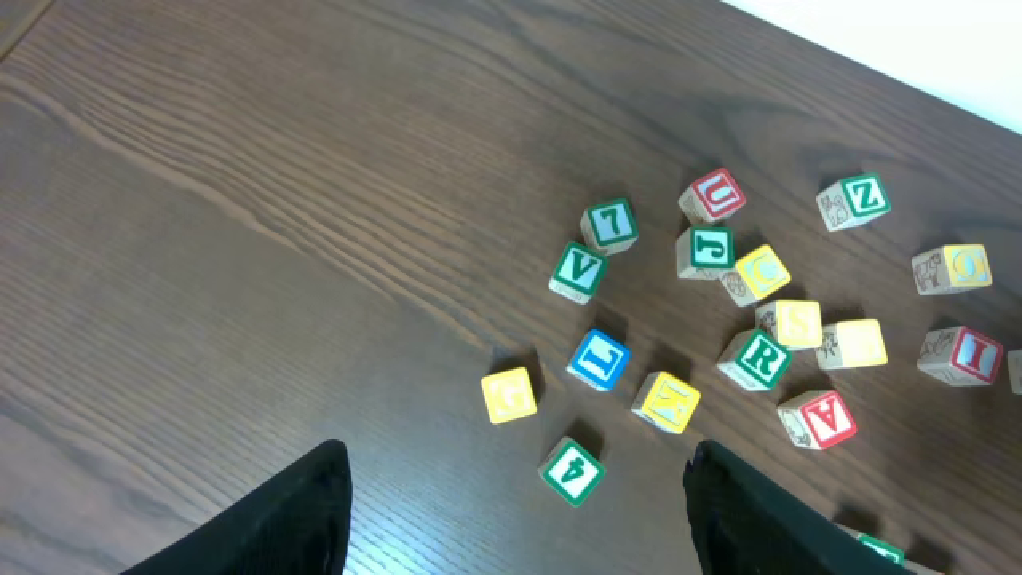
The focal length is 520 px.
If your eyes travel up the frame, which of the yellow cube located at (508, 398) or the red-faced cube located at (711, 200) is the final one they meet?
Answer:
The red-faced cube
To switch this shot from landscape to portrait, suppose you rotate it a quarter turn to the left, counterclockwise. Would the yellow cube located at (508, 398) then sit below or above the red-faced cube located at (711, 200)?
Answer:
Below
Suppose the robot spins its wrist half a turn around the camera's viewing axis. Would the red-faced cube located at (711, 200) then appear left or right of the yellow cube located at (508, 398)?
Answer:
Left
